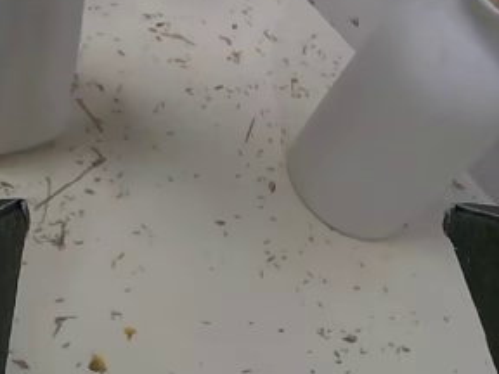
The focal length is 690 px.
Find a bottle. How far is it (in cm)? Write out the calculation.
Position in the image: (411, 122)
Opposite edges: (357, 52), (491, 148)
Apparent span = √((491 − 357)² + (148 − 52)²) = 165 px
True span ≈ 7.5 cm
Depth = focal length × true span / apparent span = 690 × 7.5 / 165 = 31.4 cm
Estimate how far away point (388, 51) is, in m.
0.31
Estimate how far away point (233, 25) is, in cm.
44.4
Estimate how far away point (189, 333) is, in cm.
29.9
